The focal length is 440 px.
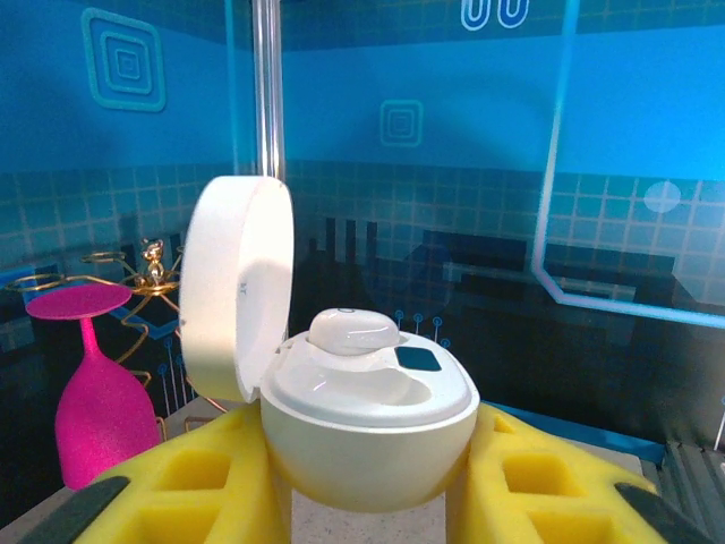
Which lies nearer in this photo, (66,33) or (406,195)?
(66,33)

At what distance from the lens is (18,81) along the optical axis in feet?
1.547

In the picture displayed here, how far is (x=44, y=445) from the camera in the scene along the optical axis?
54.9 centimetres

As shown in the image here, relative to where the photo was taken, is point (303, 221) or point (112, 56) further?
point (303, 221)

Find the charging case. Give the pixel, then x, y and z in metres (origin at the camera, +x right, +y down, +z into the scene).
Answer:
(363, 431), at (0.000, 0.023, 0.062)

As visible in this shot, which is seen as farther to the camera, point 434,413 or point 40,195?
point 40,195

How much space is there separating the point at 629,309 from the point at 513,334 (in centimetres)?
17.9

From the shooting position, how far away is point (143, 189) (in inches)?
24.87

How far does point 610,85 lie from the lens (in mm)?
610

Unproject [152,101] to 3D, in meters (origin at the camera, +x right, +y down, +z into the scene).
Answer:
(-0.300, -0.242, 0.624)

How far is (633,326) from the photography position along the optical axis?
26.42 inches

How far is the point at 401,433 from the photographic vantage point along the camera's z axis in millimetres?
62

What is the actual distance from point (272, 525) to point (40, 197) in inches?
22.91

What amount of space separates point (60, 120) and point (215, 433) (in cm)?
58.9

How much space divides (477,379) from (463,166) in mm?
379

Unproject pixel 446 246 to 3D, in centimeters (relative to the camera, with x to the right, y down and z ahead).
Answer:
(14.6, -4.3, 76.6)

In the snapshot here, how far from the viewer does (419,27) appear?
0.693m

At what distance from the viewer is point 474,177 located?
717 millimetres
